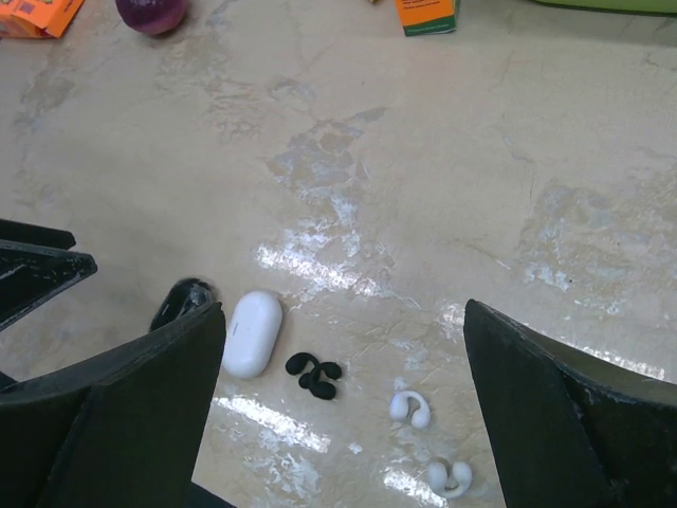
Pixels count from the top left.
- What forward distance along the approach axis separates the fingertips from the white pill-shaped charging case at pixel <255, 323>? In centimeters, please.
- About 8.0 cm
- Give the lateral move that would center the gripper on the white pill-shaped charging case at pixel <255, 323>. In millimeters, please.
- 67 mm to the left
